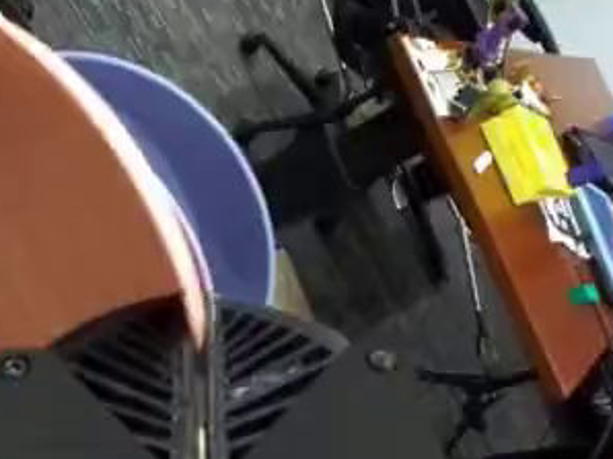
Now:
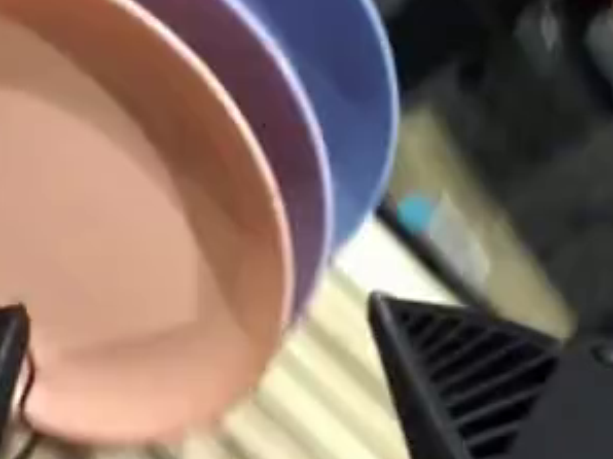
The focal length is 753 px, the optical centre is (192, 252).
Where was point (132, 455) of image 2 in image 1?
out of view
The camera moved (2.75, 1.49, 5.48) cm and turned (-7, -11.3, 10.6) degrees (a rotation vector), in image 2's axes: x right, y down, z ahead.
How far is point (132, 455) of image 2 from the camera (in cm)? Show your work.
Same point in image 1: out of view, so can't triangulate
Depth ≈ 31.8 cm
